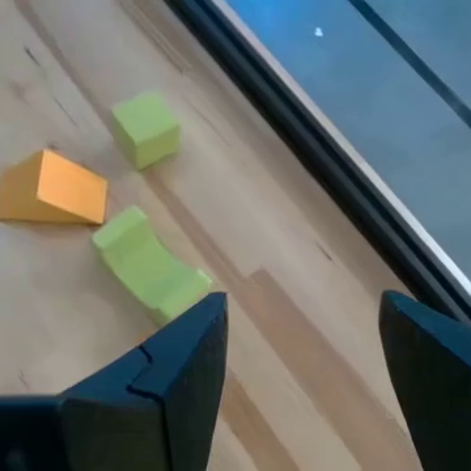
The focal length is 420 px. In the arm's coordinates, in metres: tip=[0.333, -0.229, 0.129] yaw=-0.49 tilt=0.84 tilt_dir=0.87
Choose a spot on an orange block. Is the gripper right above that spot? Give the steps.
Orange block: at (49, 191)
Spot straight below the gripper: (230, 379)
Error right in the image ≈ -0.103 m
Error up in the image ≈ 0.085 m
Image right, in the arm's axes = (cos(yaw), sin(yaw)) = (cos(-0.49), sin(-0.49)) = (0.882, -0.471)
Image up, in the arm's axes = (-sin(yaw), cos(yaw)) = (0.471, 0.882)
Move = error right · image right + error up · image up = -0.103 · (0.882, -0.471) + 0.085 · (0.471, 0.882) = (-0.051, 0.123) m
Goal = tip + move = (0.333, -0.229) + (-0.051, 0.123) = (0.282, -0.106) m
Length of the move = √((-0.051)² + 0.123²) = 0.133 m
Lined up (within 0.02 m)? 0.133 ≥ 0.02, so no
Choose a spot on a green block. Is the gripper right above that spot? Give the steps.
Green block: at (148, 124)
Spot straight below the gripper: (230, 379)
Error right in the image ≈ -0.059 m
Error up in the image ≈ 0.134 m
Image right, in the arm's axes = (cos(yaw), sin(yaw)) = (cos(-0.49), sin(-0.49)) = (0.882, -0.471)
Image up, in the arm's axes = (-sin(yaw), cos(yaw)) = (0.471, 0.882)
Move = error right · image right + error up · image up = -0.059 · (0.882, -0.471) + 0.134 · (0.471, 0.882) = (0.011, 0.146) m
Goal = tip + move = (0.333, -0.229) + (0.011, 0.146) = (0.344, -0.083) m
Length of the move = √(0.011² + 0.146²) = 0.146 m
Lined up (within 0.02 m)? 0.146 ≥ 0.02, so no
